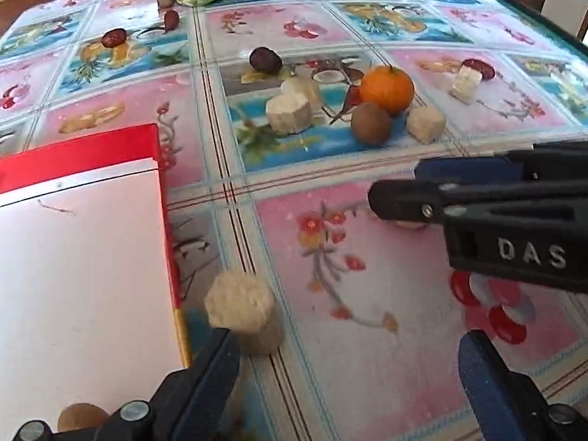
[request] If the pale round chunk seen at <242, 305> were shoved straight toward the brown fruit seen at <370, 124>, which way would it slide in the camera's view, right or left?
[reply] Right.
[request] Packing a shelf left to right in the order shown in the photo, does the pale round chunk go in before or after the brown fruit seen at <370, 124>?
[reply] Before.
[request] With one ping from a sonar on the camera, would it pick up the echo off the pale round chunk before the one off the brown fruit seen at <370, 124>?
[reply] Yes.
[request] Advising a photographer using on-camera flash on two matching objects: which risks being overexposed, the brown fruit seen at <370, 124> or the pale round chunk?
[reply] The pale round chunk.
